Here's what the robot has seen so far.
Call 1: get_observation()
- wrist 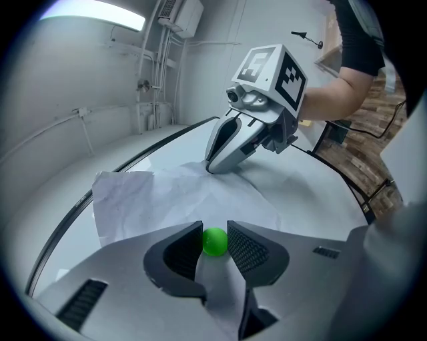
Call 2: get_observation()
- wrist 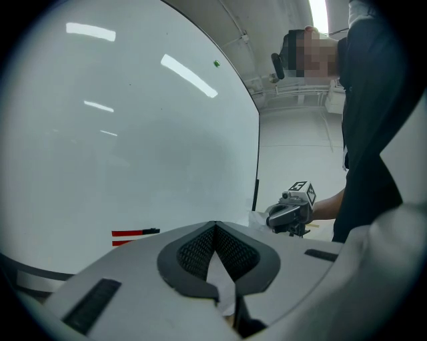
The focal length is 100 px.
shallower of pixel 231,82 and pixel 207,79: pixel 207,79
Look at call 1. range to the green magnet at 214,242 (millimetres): 97
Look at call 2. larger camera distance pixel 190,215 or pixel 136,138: pixel 190,215
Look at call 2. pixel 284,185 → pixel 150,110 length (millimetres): 2127
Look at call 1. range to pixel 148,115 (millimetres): 1320
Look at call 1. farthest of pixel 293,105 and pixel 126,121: pixel 126,121
